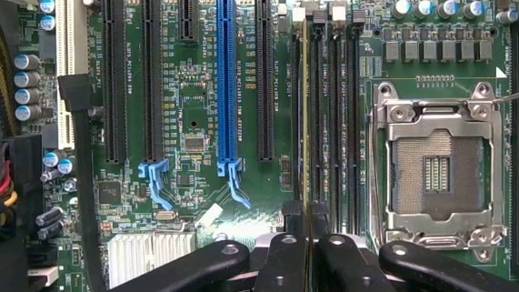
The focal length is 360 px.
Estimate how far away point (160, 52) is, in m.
0.196
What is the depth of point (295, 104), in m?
0.197
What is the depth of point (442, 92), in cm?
20.0
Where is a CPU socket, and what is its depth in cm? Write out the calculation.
Position in the image: (444, 152)
Edges: (378, 173), (501, 170)
Span in pixels = √((501 − 378)² + (173 − 170)²) = 123 px
Real span ≈ 7.1 cm
Depth = focal length × real span ÷ span in pixels = 360 × 7.1 ÷ 123 = 20.8 cm
